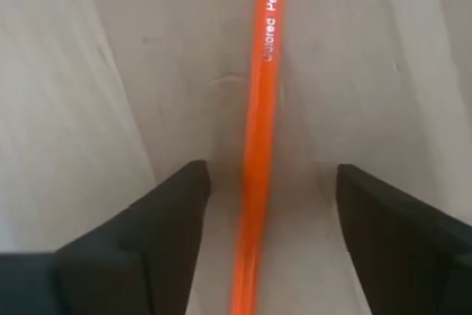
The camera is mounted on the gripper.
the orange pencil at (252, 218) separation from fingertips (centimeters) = 1
